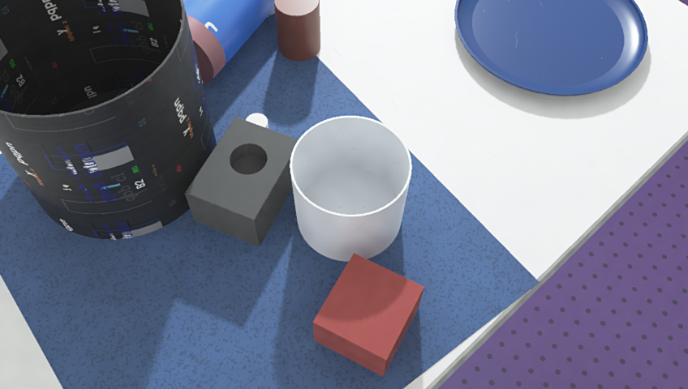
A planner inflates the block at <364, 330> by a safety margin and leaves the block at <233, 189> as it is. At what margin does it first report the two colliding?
6 cm

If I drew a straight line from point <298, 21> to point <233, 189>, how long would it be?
15 cm

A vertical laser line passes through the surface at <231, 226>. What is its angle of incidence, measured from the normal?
90 deg

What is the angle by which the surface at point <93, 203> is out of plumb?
1 deg

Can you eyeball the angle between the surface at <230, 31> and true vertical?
26 deg

